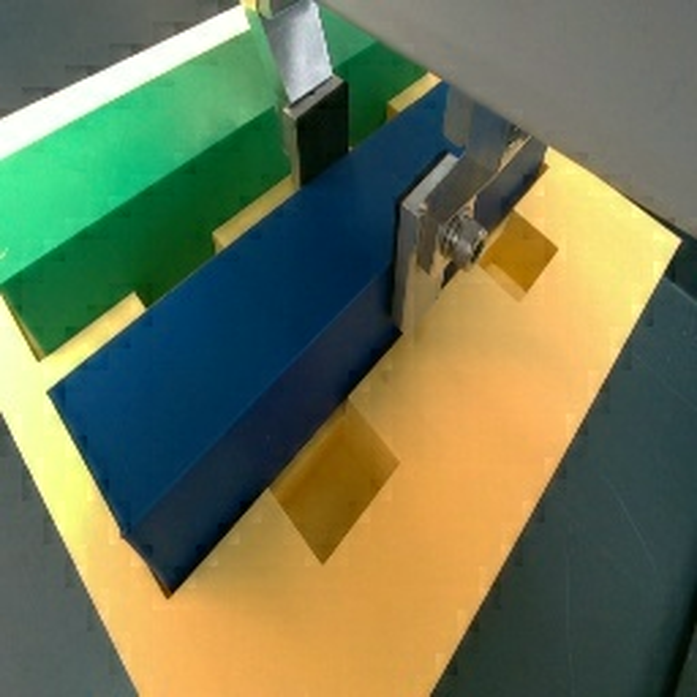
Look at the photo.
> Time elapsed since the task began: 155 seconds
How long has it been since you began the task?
It has been 155 seconds since the task began.
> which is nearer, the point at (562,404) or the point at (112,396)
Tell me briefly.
Pretty sure it's the point at (112,396).
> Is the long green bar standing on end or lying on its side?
Lying on its side
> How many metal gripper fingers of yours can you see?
Two
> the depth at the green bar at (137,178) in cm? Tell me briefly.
Maybe 13.3 cm.
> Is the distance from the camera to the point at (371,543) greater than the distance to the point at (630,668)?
nope
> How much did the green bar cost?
Can't tell from the photo
